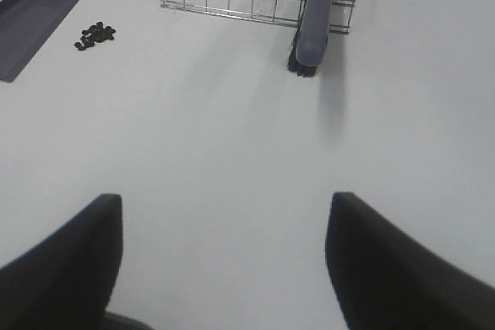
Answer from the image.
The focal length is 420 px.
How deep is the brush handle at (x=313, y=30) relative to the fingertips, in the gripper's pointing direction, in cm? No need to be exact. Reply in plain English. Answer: Counting only the direction the gripper points, the brush handle at (x=313, y=30) is ahead of the jaw tips by 33 cm.
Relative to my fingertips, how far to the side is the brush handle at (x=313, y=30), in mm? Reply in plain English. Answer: The side offset from the fingertips to the brush handle at (x=313, y=30) works out to 98 mm right.
